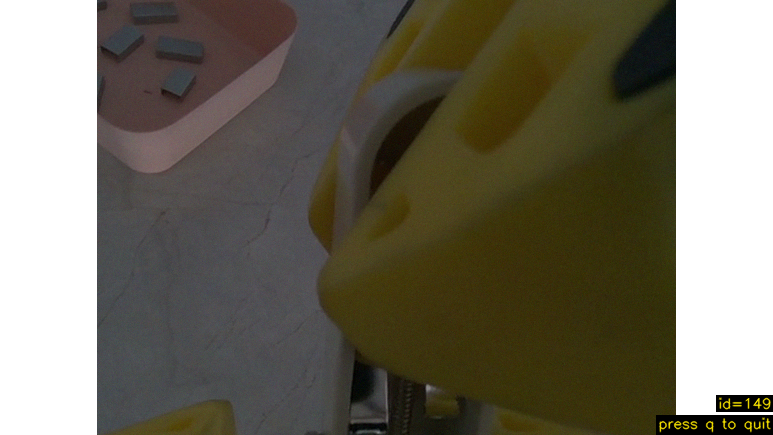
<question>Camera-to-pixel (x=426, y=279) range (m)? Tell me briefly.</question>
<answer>About 0.038 m.</answer>
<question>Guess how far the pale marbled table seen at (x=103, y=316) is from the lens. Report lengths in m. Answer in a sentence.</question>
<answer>Its depth is about 0.206 m.</answer>
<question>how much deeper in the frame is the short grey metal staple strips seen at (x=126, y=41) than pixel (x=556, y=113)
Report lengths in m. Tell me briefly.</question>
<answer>0.245 m, approximately.</answer>
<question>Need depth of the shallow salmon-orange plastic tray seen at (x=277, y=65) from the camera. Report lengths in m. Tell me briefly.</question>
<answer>Roughly 0.283 m.</answer>
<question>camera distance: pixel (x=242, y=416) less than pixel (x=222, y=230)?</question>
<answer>yes</answer>
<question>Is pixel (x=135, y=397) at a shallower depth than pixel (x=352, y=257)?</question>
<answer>no</answer>
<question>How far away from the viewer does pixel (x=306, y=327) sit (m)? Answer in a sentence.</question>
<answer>I'd estimate 0.235 m.</answer>
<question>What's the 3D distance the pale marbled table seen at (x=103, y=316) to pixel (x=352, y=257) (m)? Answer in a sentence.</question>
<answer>I get 0.208 m.</answer>
